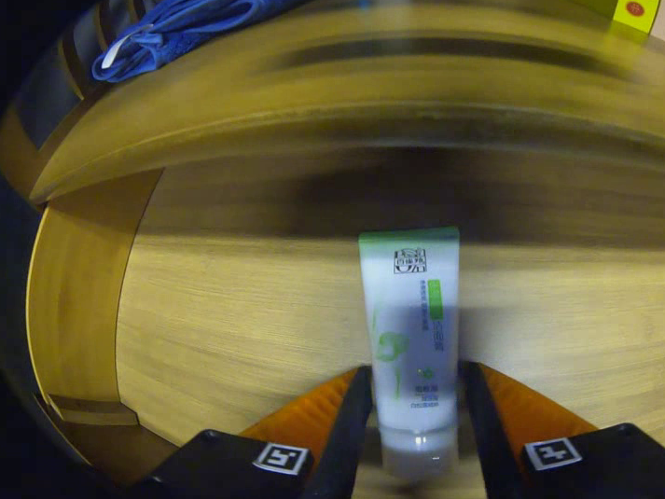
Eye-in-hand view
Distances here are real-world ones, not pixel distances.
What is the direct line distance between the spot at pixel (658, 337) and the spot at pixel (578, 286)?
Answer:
Approximately 7.9 cm.
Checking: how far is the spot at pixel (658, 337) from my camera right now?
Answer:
I'd say 9.9 cm.
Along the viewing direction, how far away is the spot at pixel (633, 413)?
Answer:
I'd estimate 8.7 cm.
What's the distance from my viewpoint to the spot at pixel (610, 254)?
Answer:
Its depth is about 13.2 cm.
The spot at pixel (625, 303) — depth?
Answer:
Looks like 11.8 cm.
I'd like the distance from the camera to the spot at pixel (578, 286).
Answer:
Close to 13.3 cm.
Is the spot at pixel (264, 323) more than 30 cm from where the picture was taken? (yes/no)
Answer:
No.
